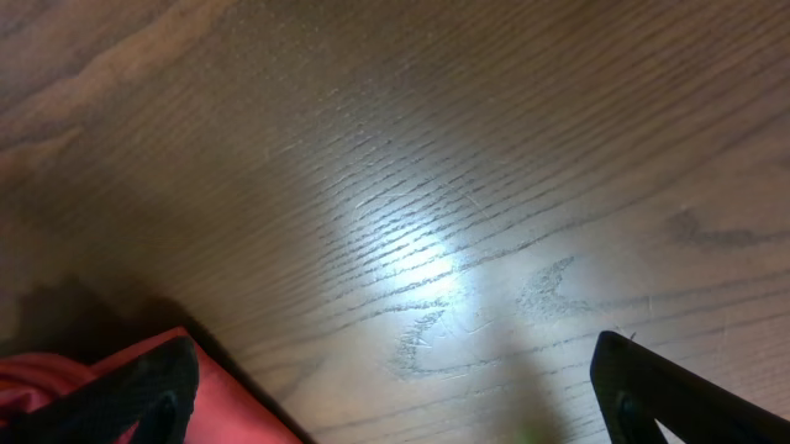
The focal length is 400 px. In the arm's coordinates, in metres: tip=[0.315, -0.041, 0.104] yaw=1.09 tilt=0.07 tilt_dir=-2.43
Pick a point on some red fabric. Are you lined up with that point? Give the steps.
Red fabric: at (42, 376)
Where the gripper would land: (407, 198)
Offset right in the picture ≈ -0.198 m
Offset up in the picture ≈ -0.096 m
Picture right, in the arm's axes = (cos(yaw), sin(yaw)) = (cos(1.09), sin(1.09)) = (0.462, 0.887)
Picture up, in the arm's axes = (-sin(yaw), cos(yaw)) = (-0.887, 0.462)
Move = offset right × picture right + offset up × picture up = -0.198 × (0.462, 0.887) + (-0.096) × (-0.887, 0.462) = (-0.006, -0.220) m
New position = tip + move = (0.315, -0.041) + (-0.006, -0.220) = (0.309, -0.261) m
Length of the move = √((-0.006)² + (-0.220)²) = 0.220 m
Lined up (within 0.02 m)? 0.220 ≥ 0.02, so no
